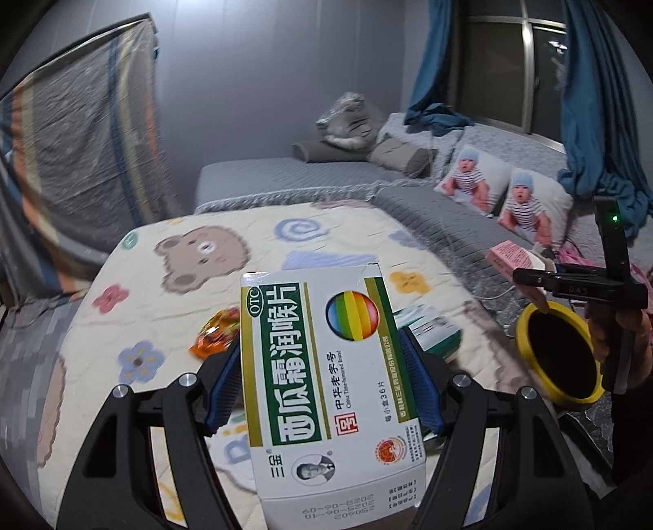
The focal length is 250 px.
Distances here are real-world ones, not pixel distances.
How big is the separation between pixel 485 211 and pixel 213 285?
1.321 metres

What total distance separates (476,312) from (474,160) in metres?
1.249

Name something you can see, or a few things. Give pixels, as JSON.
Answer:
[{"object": "yellow-rimmed bin", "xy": [555, 359]}]

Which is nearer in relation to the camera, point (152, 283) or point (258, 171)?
point (152, 283)

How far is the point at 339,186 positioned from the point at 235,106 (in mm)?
1155

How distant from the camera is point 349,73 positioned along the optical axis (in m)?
1.788

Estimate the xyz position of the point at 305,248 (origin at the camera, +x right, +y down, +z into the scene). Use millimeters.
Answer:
(-43, -32, 489)

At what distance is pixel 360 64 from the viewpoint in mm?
1762

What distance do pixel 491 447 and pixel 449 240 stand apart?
89.9 centimetres

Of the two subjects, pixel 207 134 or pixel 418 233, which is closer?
pixel 418 233

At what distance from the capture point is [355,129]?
1886 mm

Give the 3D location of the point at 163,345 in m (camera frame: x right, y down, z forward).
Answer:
(-0.223, 0.110, 0.276)

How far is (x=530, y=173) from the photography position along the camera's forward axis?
93.7 cm

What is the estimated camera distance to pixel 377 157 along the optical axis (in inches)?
73.03

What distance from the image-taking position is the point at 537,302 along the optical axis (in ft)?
0.698

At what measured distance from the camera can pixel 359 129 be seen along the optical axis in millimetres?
1893

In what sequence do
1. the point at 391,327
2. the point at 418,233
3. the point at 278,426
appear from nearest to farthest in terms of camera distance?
the point at 278,426 → the point at 391,327 → the point at 418,233

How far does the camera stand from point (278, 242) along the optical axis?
50.3cm
